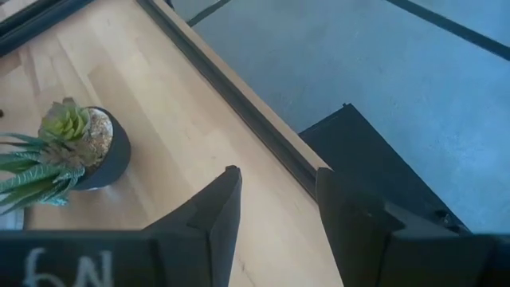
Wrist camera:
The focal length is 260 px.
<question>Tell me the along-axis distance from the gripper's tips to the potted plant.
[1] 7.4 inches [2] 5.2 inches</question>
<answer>2</answer>
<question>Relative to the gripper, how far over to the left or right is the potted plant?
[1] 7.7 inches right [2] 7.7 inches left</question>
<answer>2</answer>
